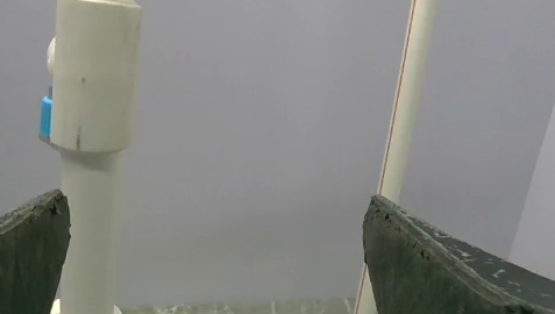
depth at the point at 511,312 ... 7.4cm.
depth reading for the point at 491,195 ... 104.7cm.
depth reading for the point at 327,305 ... 94.6cm.
